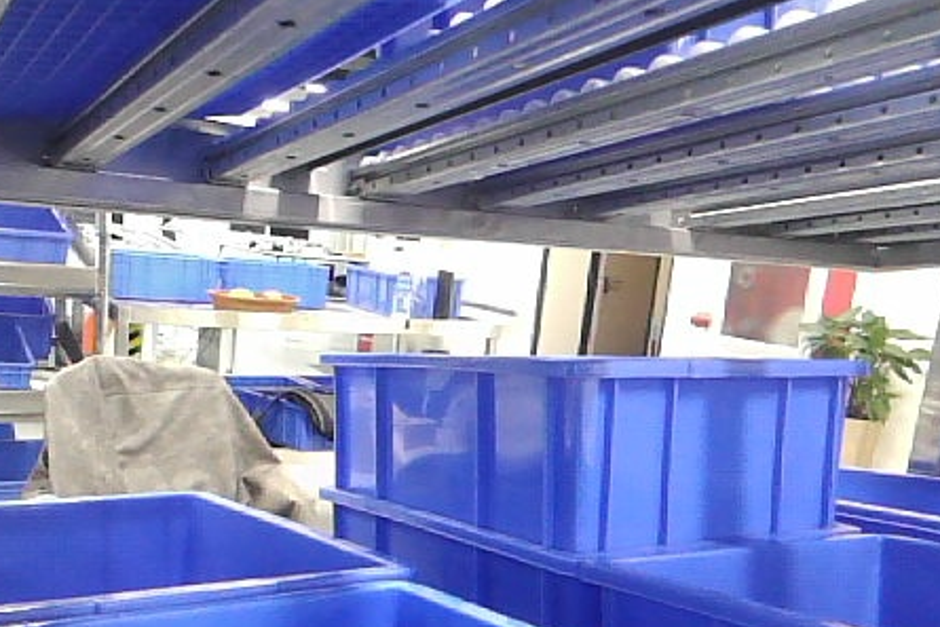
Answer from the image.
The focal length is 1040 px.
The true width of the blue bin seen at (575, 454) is 15.1 cm.
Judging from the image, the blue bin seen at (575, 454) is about 49.5 cm long.
